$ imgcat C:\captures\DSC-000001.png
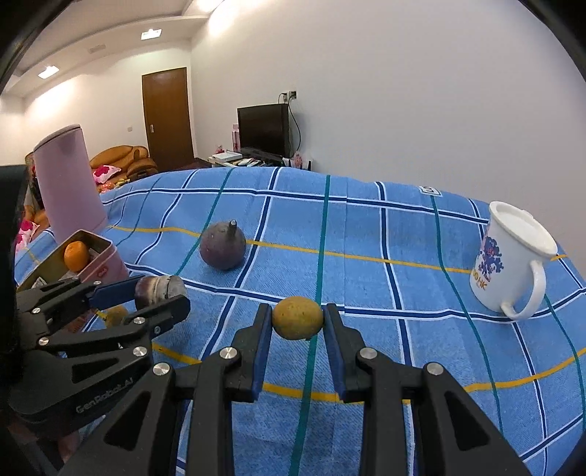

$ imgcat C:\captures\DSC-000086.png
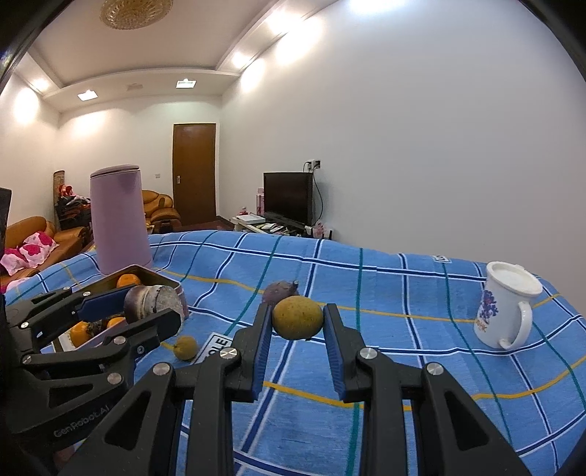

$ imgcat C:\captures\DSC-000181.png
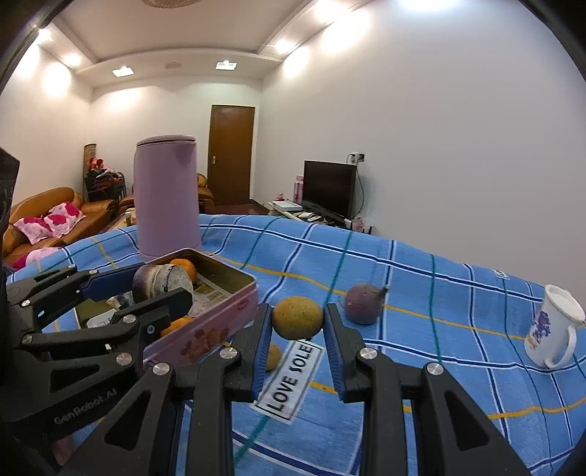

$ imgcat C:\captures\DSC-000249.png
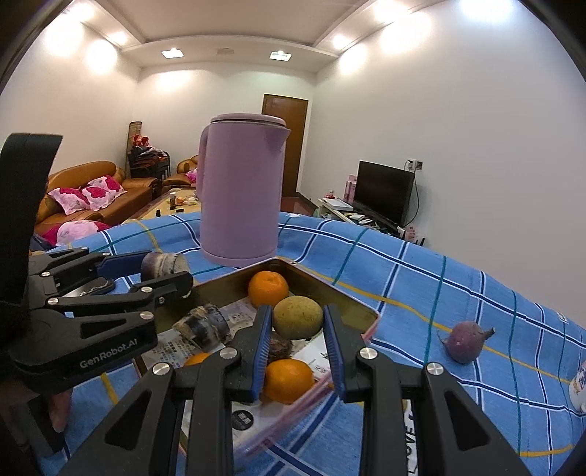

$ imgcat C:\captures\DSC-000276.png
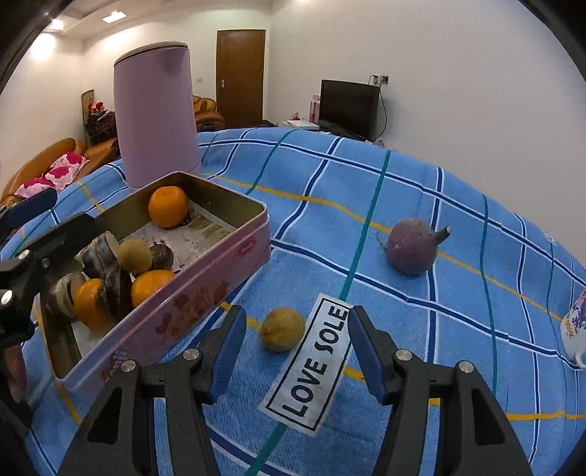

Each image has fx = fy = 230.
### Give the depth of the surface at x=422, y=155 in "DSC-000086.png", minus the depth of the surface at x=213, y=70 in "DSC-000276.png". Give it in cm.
-173.0 cm

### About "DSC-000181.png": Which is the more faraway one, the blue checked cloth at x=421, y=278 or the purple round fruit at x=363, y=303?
the blue checked cloth

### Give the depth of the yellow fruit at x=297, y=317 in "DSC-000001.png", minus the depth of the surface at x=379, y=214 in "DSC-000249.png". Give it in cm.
-175.0 cm

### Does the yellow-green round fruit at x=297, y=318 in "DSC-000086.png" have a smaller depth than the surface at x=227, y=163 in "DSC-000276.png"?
yes

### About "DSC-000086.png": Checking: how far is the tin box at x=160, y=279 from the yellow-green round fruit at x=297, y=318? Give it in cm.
approximately 27.4 cm

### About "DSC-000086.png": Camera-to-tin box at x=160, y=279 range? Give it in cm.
approximately 29.2 cm

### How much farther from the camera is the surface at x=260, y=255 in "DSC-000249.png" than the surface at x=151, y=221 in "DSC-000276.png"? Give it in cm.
12.8 cm

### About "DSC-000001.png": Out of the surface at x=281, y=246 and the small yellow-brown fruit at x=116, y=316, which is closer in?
the small yellow-brown fruit at x=116, y=316

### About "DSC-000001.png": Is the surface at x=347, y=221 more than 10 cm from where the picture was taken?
yes

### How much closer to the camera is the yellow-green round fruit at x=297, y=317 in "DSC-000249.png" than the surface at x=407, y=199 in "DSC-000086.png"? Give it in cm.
110.6 cm

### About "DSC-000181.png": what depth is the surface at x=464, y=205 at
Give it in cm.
approximately 100.1 cm

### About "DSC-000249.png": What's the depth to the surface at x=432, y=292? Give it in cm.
approximately 28.2 cm

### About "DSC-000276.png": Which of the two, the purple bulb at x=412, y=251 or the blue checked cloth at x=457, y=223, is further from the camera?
the blue checked cloth

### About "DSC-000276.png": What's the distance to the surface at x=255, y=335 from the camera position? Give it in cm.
approximately 14.2 cm

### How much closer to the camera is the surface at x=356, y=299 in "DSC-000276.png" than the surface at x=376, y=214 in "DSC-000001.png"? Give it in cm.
10.1 cm

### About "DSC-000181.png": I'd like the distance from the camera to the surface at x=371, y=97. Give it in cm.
approximately 146.2 cm

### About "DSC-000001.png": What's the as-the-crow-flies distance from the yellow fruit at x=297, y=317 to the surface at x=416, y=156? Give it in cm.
approximately 122.5 cm

